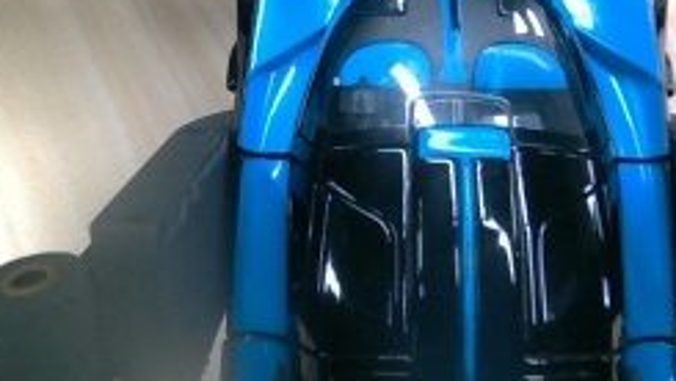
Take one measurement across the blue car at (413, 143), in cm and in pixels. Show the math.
Actual size ~ 5.5 cm
Opposite edges: (238, 143), (669, 143)
Size in the image = 669 - 238 = 431 px
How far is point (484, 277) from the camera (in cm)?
7.0
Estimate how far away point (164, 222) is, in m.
0.063
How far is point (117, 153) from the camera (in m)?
0.167
